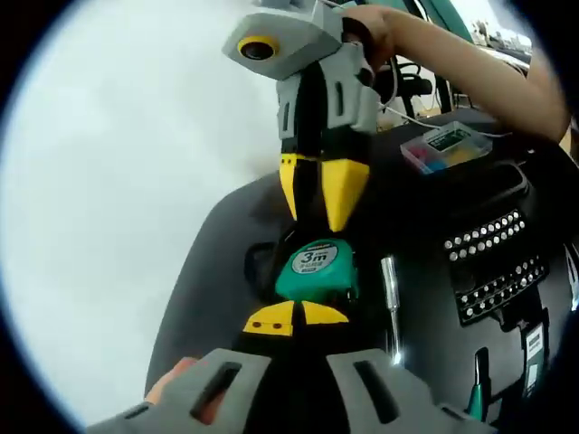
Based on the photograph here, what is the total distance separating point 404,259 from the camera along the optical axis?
0.108 m

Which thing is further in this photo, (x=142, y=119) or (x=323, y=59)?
(x=142, y=119)

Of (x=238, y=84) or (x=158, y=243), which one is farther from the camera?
(x=238, y=84)

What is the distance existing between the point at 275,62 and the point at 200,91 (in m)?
0.500

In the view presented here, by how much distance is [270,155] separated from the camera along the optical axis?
2.379 ft

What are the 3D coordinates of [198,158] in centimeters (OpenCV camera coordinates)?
(-23.3, -14.3, 41.3)

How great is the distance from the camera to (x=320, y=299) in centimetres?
11.4

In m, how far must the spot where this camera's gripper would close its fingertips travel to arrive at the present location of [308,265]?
0.022

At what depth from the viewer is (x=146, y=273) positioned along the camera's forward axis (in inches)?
9.68

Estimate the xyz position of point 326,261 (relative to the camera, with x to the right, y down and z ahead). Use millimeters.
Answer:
(22, 30, 126)

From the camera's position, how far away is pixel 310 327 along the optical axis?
0.076 m

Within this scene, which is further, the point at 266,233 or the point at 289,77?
the point at 266,233

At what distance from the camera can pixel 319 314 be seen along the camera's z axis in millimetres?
86

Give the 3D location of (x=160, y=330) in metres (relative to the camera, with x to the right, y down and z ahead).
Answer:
(-0.219, 0.186, 0.216)

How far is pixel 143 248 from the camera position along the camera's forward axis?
0.255 m

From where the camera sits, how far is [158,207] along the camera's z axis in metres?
0.300

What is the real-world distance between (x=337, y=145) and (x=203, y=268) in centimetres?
24.7

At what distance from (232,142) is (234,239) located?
0.401 metres

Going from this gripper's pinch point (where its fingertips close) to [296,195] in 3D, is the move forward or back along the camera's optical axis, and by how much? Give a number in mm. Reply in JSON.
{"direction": "forward", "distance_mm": 25}

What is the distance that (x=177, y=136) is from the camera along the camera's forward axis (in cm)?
36.2

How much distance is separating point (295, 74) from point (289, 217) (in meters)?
0.150

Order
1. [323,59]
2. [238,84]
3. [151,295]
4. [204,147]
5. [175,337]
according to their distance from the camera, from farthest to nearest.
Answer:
[238,84] > [204,147] > [151,295] > [175,337] > [323,59]

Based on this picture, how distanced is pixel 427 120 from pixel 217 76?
2.171 feet

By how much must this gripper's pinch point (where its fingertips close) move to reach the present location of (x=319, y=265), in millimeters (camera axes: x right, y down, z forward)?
(20, -18, 2)

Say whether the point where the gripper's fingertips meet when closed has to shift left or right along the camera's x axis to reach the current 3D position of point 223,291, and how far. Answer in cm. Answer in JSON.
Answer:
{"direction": "left", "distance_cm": 7.6}

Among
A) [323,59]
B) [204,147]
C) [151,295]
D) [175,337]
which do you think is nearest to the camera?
[323,59]

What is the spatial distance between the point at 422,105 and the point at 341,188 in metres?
2.065
